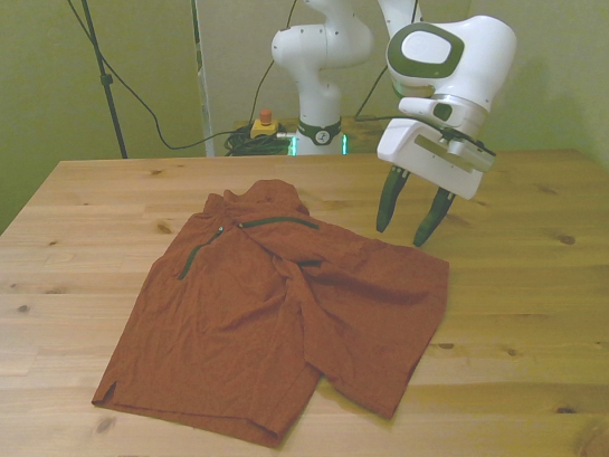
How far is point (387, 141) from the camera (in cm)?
62.7
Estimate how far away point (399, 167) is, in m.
0.639
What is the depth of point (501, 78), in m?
0.625
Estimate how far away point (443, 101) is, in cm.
63.7
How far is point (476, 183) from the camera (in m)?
0.695
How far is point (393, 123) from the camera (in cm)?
63.3
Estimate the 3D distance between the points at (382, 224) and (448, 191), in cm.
12.7
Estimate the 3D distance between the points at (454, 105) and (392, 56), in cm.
12.0
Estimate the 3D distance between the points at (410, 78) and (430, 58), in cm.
4.2
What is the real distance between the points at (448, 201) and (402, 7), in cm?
35.4
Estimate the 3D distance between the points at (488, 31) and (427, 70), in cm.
9.6
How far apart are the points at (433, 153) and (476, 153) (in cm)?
8.8
